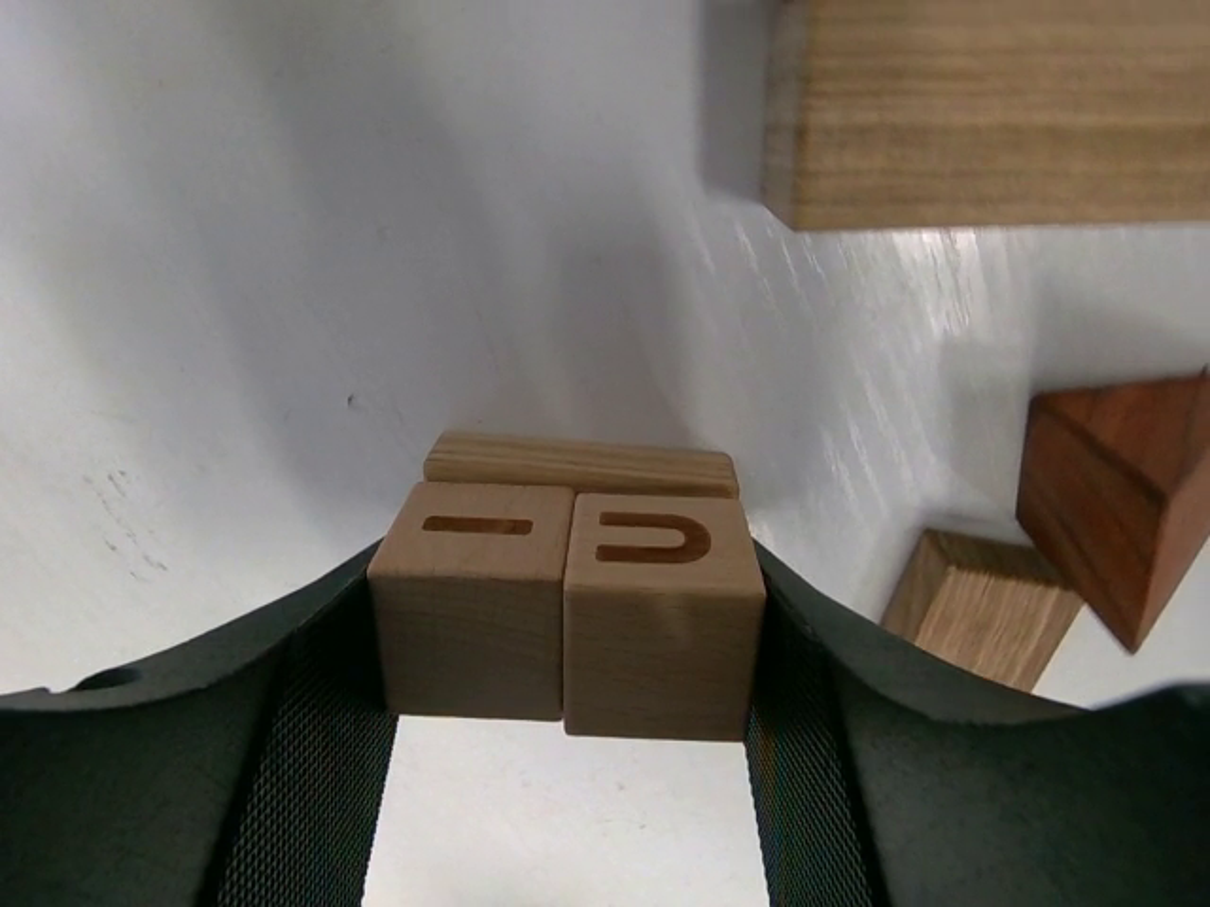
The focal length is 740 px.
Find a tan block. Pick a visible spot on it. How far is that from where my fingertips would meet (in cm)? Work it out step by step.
Where the fingertips would meet: at (572, 546), depth ≈ 14.9 cm
Tan block: at (666, 584), depth ≈ 11.0 cm
Ahead = object depth - fingertip depth = 11.0 - 14.9 = -3.9 cm
Right of the fingertips ≈ 1.5 cm
Down from the fingertips ≈ 0.1 cm
Distance = √(ahead² + right² + down²) = √((-3.9)² + 1.5² + 0.1²) = 4.2 cm
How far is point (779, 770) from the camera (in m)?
0.104
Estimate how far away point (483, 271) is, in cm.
13.4
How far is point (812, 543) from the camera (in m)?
0.157
